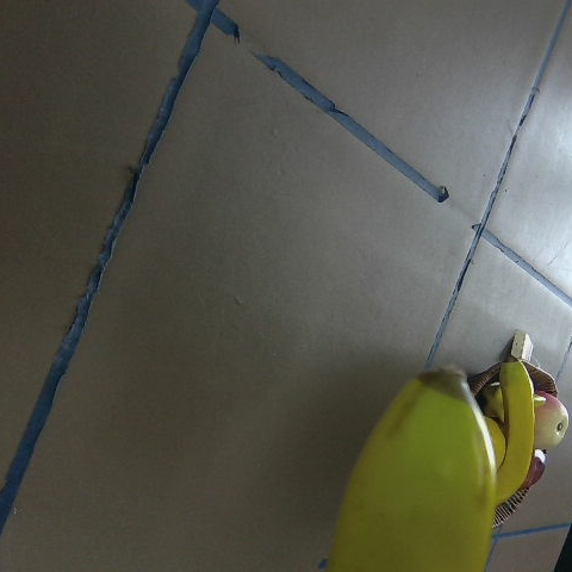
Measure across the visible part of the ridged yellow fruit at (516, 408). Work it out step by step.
Real span ≈ 15.1 cm
Edges: (514, 493), (518, 362)
Span in the image = sqrt((518 - 514)^2 + (493 - 362)^2) = 131 px
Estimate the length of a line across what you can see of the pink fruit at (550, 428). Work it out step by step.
Real span ≈ 6.8 cm
Edges: (549, 448), (552, 397)
Span in the image = sqrt((552 - 549)^2 + (448 - 397)^2) = 51 px
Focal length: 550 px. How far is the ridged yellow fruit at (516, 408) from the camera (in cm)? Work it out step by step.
Distance = focal length * real span / span in the image = 550 * 15.1 / 131 = 63.4 cm
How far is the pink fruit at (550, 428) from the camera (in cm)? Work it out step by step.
Distance = focal length * real span / span in the image = 550 * 6.8 / 51 = 73.3 cm
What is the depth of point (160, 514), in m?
0.411
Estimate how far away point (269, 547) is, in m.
0.508
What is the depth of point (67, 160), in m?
0.304
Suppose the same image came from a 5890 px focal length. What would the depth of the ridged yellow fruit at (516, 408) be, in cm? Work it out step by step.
Distance = focal length * real span / span in the image = 5890 * 15.1 / 131 = 678.9 cm
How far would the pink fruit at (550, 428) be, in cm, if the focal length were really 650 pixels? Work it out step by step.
Distance = focal length * real span / span in the image = 650 * 6.8 / 51 = 86.7 cm
